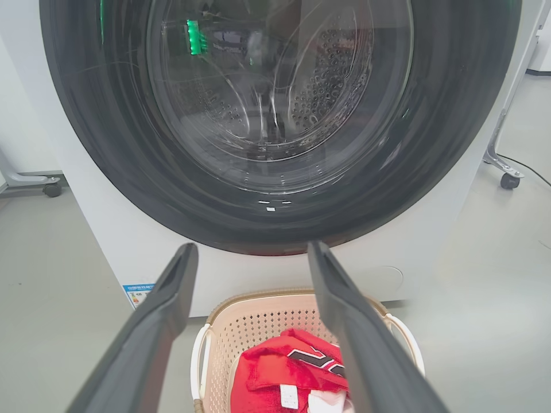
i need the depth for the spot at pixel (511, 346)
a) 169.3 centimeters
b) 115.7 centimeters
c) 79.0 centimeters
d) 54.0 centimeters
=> d)
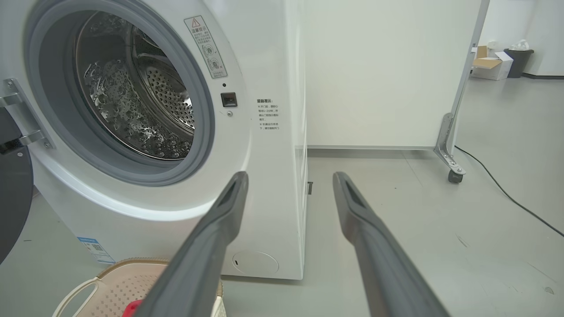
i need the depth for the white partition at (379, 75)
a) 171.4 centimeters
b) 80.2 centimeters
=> b)
